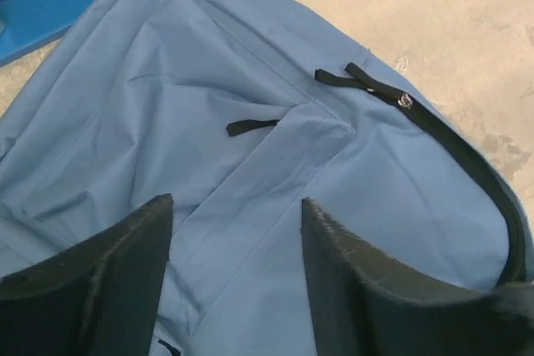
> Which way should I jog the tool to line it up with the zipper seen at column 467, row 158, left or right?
Right
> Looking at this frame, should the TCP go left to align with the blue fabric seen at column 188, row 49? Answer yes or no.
Yes
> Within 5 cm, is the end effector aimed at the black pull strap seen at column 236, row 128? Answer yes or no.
No
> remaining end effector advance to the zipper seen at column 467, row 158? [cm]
10.6 cm
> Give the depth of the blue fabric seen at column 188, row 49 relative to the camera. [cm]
31.2 cm
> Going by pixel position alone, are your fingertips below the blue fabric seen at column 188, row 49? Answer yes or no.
Yes
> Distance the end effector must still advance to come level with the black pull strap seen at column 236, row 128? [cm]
13.6 cm
